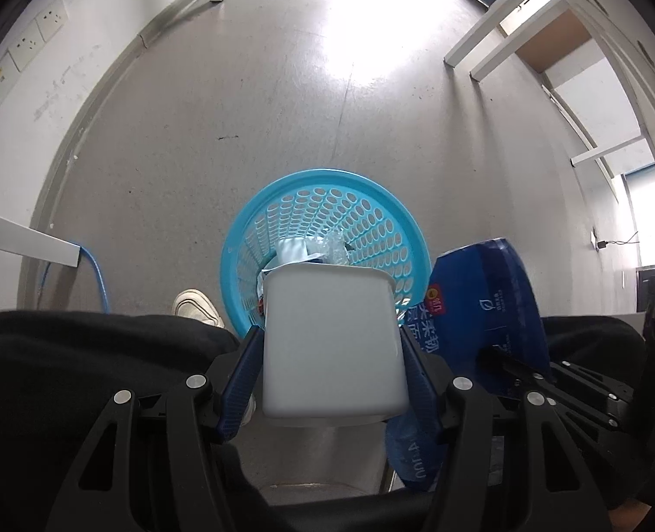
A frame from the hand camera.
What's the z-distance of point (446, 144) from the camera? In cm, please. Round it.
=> About 71cm.
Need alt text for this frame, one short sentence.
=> A gripper holds a white plastic container over a blue basket on a grey floor.
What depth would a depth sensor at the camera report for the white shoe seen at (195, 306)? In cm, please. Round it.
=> About 43cm from the camera.
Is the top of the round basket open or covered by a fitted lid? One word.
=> Open
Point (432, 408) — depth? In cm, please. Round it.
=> Close to 7cm.
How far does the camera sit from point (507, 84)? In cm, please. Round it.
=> Maybe 96cm.
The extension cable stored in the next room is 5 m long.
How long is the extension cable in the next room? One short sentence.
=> The extension cable is 5 m long.
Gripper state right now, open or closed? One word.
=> Open
